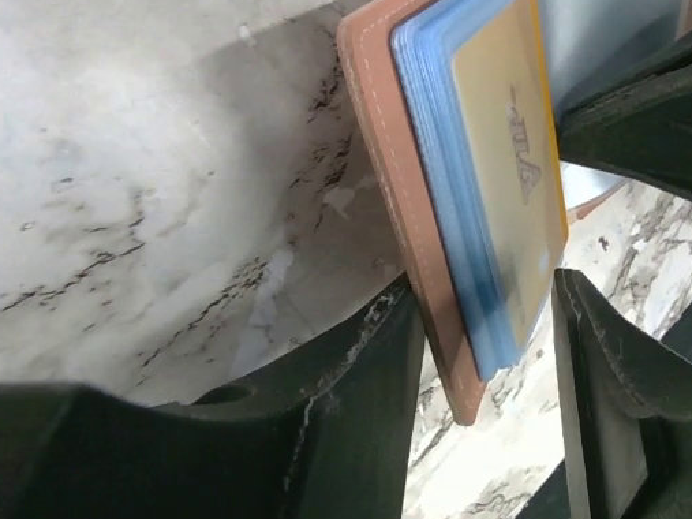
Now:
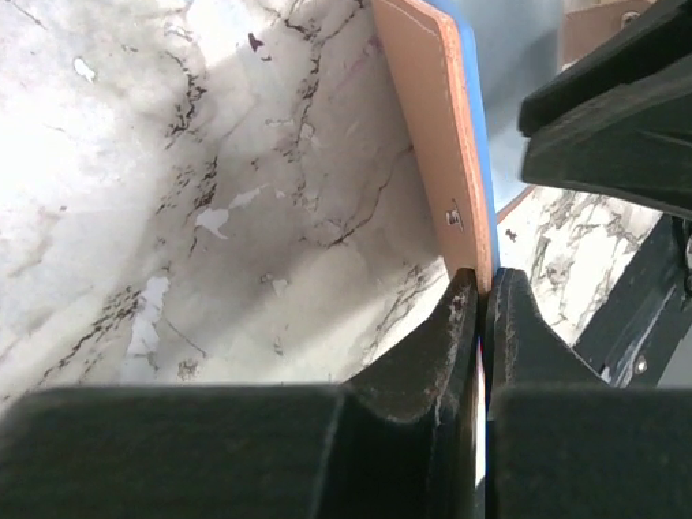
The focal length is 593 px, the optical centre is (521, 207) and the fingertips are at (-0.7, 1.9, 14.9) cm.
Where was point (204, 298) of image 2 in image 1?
[321, 276]
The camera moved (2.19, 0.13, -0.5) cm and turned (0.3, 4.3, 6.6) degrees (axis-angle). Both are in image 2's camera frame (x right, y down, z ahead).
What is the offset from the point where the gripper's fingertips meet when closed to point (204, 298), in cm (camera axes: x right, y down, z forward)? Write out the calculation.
Same point in image 1: (321, 276)
Lens distortion: small
Corrected for the turn = (321, 276) rotated by (-0.3, -4.3, -6.6) degrees = (280, 307)
Parallax in x = 280 - 204 = 76 px
Pixels from centre = 280 - 521 = -241 px
Depth = (focal length * move right - pixels from centre * move ahead) / parallax = (593 * 2.19 - (-241) * (-0.5)) / 76 = (1298.67 - 120.5) / 76 = 1178.17 / 76 = 15.5 cm
Right of the camera = (x - centre x) * depth / focal length = (204 - 521) * 15.5 / 593 = -8.3 cm
Down from the camera = (y - centre y) * depth / focal length = (298 - 207) * 15.5 / 593 = 2.4 cm
Offset = (right, down, depth) - fingertips = (-8.3, 2.4, 15.5) - (-0.7, 1.9, 14.9) = (-7.6, 0.5, 0.6) cm
Would the fingertips close on that exact spot? no
